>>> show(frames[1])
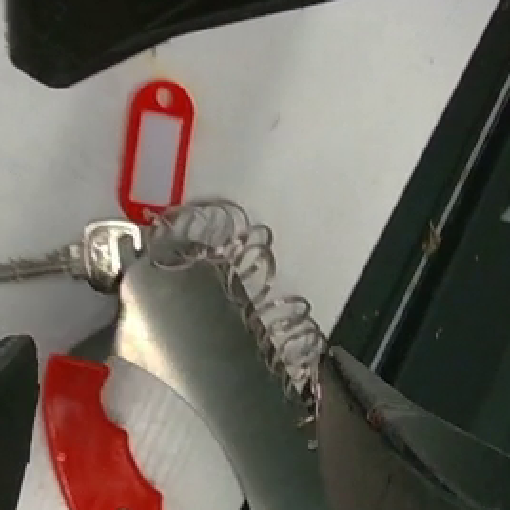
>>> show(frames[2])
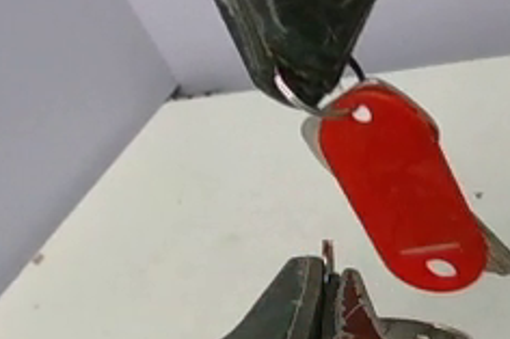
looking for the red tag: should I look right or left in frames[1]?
left
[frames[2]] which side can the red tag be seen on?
right
